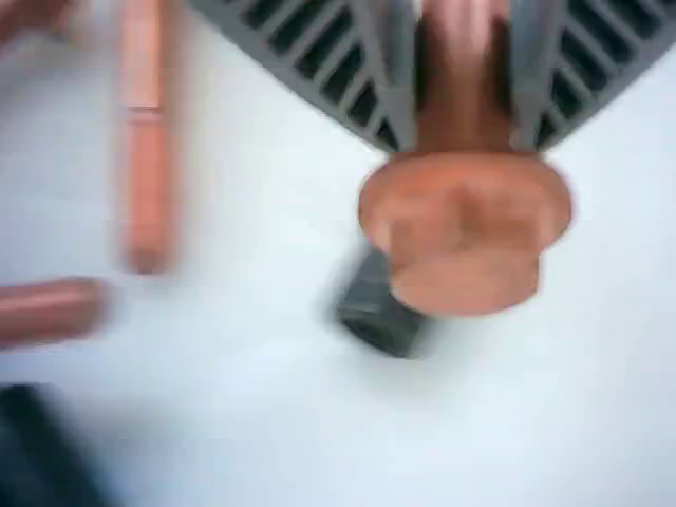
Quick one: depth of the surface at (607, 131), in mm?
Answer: 183
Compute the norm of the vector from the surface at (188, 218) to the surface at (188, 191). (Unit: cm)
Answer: 1.2
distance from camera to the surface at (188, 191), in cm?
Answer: 19.3
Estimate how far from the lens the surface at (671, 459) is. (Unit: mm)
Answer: 263
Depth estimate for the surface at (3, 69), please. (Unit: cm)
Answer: 16.6
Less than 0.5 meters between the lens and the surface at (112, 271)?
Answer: yep
